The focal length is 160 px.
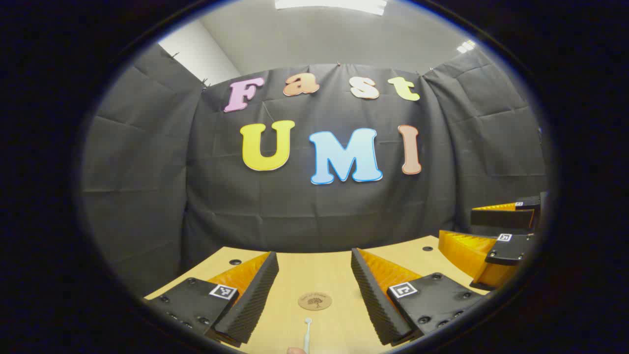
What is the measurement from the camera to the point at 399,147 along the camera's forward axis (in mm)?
801

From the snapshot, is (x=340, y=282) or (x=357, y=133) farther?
(x=357, y=133)

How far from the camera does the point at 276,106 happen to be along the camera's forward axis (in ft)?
2.817

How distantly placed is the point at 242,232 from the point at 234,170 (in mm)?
411

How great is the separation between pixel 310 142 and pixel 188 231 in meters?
1.105

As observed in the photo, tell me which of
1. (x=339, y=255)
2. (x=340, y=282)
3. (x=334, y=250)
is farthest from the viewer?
(x=334, y=250)

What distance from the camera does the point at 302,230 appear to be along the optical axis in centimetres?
80.2

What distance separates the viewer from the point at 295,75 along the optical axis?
87.2cm

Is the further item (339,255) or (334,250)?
(334,250)

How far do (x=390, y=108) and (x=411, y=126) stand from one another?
0.591ft

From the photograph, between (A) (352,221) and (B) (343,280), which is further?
(A) (352,221)

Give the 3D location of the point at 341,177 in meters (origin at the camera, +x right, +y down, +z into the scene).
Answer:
(0.141, -0.025, 0.808)

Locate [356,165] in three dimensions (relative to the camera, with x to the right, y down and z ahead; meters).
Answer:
(0.223, -0.097, 0.812)

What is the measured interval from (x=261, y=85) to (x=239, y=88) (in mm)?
191

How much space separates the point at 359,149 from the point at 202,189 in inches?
39.38

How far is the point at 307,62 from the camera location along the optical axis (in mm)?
1220

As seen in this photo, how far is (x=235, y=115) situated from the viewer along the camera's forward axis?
86.5 cm

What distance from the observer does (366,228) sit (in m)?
0.792

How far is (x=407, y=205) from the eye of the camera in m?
0.792

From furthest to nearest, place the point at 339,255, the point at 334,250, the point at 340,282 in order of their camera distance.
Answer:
the point at 334,250 → the point at 339,255 → the point at 340,282

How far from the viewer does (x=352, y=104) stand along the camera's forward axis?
2.755 feet

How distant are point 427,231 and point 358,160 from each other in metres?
0.637

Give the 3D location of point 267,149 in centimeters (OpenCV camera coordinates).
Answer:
(-26.4, -20.6, 84.0)
